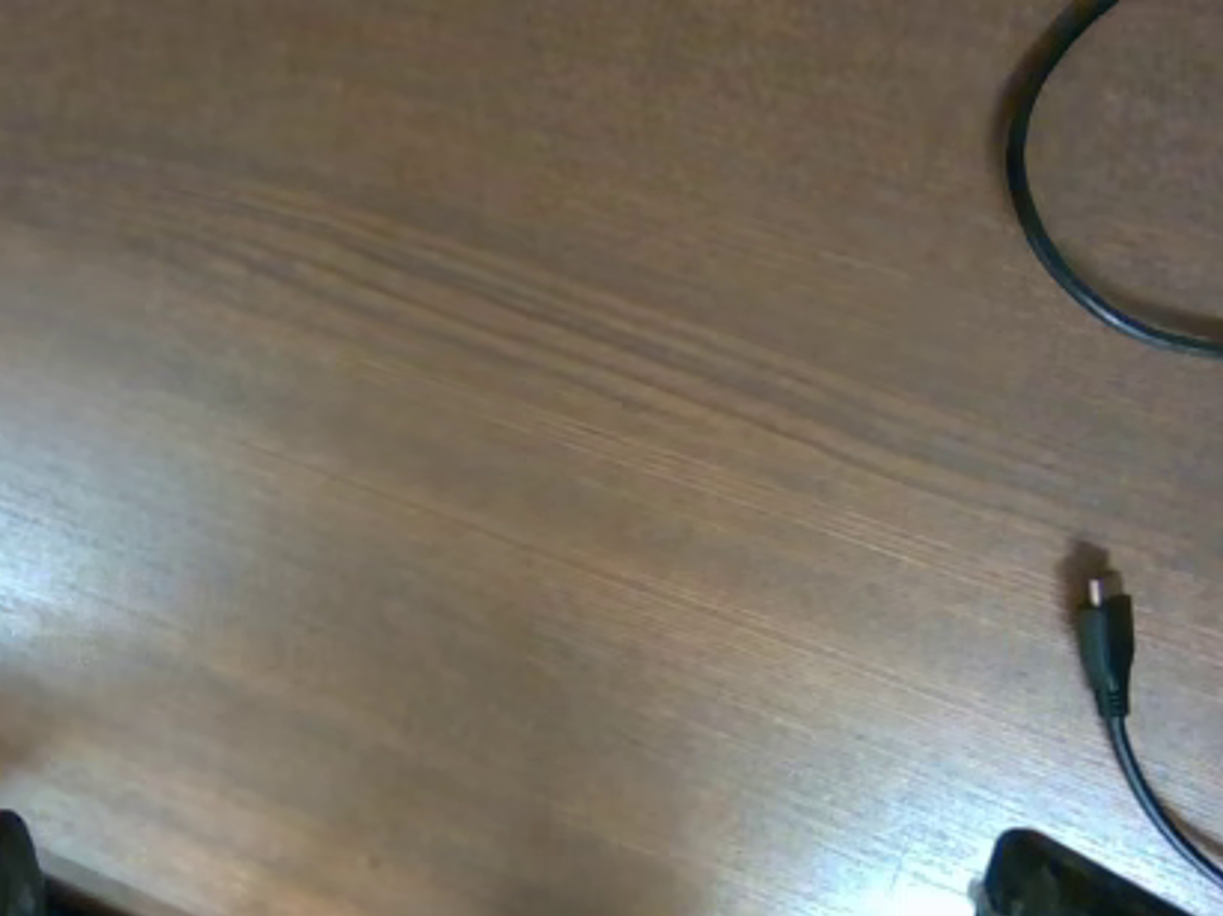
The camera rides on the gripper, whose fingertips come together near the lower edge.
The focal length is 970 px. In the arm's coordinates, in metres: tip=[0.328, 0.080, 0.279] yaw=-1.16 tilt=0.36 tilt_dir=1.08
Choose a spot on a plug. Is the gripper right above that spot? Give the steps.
Plug: pixel (1102, 623)
Where the gripper would land: (693, 512)
Offset right in the image ≈ 0.145 m
Offset up in the image ≈ -0.035 m
Image right, in the arm's axes = (cos(yaw), sin(yaw)) = (cos(-1.16), sin(-1.16)) = (0.399, -0.917)
Image up, in the arm's axes = (-sin(yaw), cos(yaw)) = (0.917, 0.399)
Move = offset right · image right + offset up · image up = 0.145 · (0.399, -0.917) + (-0.035) · (0.917, 0.399) = (0.026, -0.147) m
Target = tip + move = (0.328, 0.080) + (0.026, -0.147) = (0.354, -0.067) m
Distance to move = √(0.026² + (-0.147)²) = 0.149 m
Lined up (within 0.02 m)? 0.149 ≥ 0.02, so no
